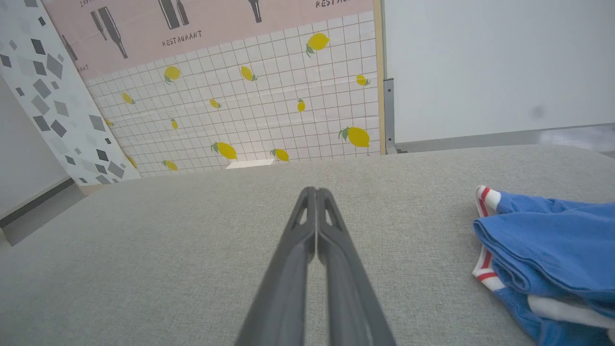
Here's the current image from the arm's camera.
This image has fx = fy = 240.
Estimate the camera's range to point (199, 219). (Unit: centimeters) 35.3cm
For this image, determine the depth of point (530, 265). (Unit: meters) 0.167m
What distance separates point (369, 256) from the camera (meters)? 0.240m
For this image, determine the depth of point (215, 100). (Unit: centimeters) 97.5cm
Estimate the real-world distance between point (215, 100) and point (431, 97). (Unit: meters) 0.898m
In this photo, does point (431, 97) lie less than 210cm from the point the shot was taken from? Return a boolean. True
